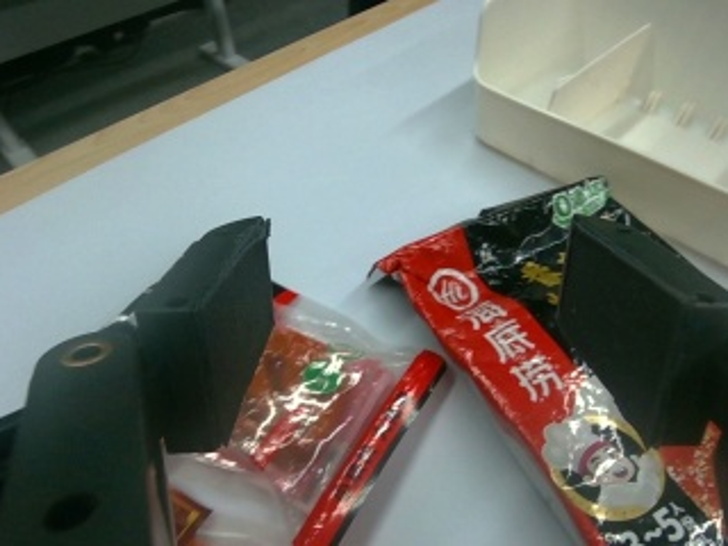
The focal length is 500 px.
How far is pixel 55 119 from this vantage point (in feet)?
5.380

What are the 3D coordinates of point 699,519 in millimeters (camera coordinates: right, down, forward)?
(111, 82, 157)

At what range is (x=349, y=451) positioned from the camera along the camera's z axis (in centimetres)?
20.3

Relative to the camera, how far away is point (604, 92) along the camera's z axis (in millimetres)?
352

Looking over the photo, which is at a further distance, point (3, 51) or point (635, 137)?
point (3, 51)

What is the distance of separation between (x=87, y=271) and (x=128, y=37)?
2.038 metres

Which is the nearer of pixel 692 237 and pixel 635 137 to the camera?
pixel 692 237

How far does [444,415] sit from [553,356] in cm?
5.6

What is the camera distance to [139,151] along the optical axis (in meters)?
0.371

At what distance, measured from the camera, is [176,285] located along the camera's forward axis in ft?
0.272

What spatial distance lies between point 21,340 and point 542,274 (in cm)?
27.4

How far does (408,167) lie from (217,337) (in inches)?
11.23

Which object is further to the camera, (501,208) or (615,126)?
(615,126)

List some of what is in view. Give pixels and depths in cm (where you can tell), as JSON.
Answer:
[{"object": "big red-and-black packet", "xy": [508, 342], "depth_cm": 21.4}, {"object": "small clear packet", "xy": [296, 399]}]

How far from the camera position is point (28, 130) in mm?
1604

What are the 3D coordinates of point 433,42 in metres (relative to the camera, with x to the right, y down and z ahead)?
(0.068, -0.224, 0.475)

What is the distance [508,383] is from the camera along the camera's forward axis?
0.657ft

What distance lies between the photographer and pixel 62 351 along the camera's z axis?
0.242ft
